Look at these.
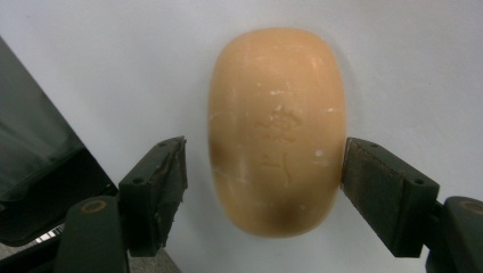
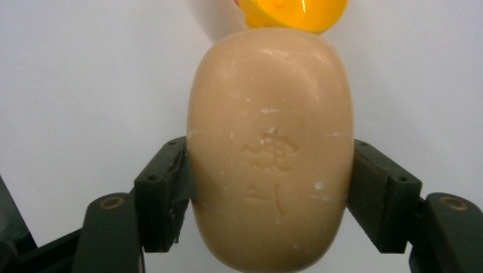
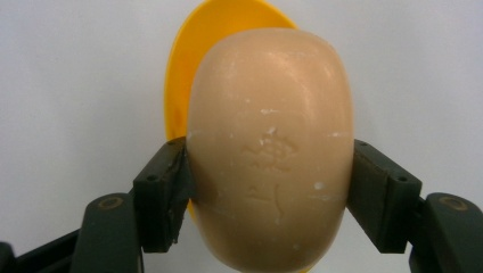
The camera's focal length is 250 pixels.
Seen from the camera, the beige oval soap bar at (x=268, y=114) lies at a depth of 7.5cm.
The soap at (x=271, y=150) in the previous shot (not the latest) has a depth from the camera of 7.6cm.
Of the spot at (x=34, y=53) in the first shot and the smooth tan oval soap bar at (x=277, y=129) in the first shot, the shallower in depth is the smooth tan oval soap bar at (x=277, y=129) in the first shot.
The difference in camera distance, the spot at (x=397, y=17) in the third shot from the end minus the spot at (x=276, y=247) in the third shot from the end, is -3.4cm.
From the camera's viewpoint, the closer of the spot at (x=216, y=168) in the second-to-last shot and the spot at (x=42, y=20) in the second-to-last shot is the spot at (x=216, y=168) in the second-to-last shot.
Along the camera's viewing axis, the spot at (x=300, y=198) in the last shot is 7.8cm out.
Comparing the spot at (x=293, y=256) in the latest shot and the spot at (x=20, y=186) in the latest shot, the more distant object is the spot at (x=20, y=186) in the latest shot.
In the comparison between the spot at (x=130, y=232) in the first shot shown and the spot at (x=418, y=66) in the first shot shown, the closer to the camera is the spot at (x=130, y=232) in the first shot shown.
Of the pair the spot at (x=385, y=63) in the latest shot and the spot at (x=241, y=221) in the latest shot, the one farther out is the spot at (x=385, y=63) in the latest shot.
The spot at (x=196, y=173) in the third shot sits 8.5cm from the camera.
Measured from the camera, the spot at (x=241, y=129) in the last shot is 7.6cm away.
